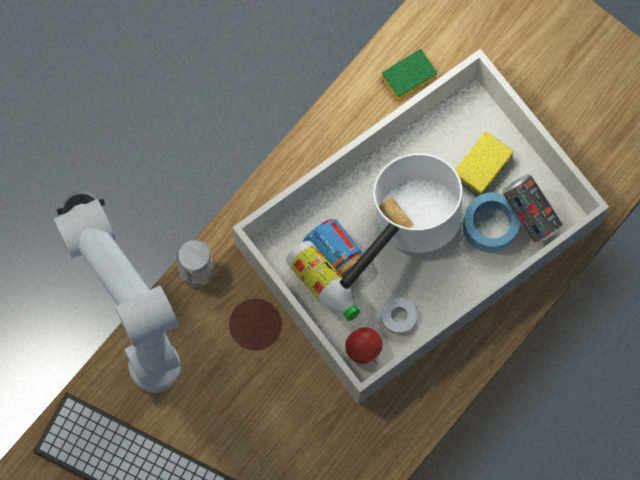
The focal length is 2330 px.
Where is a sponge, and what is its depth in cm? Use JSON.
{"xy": [409, 74], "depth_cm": 461.0}
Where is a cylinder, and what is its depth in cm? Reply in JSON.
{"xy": [395, 213], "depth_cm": 448.9}
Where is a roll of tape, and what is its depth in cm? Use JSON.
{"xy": [482, 240], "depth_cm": 450.2}
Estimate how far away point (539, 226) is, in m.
4.467
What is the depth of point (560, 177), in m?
4.563
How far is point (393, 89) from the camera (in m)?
4.602
